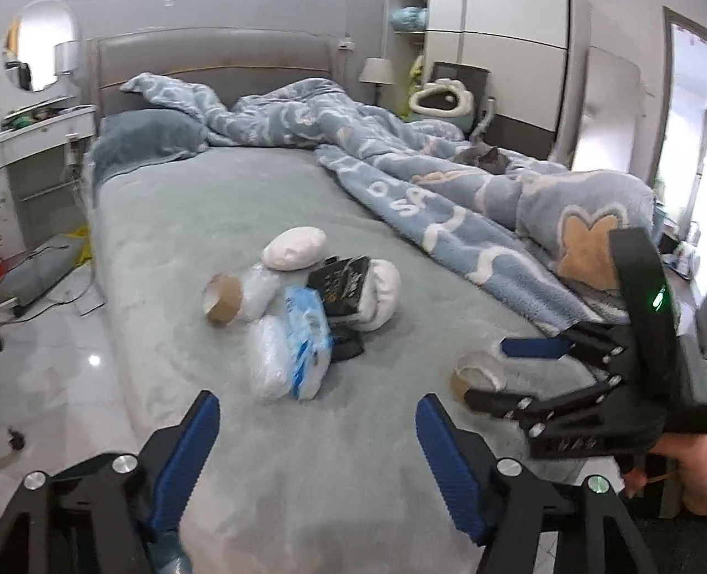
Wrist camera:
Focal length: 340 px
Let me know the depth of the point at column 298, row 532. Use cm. About 15.5 cm
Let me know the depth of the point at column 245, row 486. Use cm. About 17.8 cm
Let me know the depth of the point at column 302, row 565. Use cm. About 14.1 cm
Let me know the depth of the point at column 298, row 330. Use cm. About 23.1 cm
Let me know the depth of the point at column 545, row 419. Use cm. About 15.6 cm
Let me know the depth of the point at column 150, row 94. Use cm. About 103.8 cm
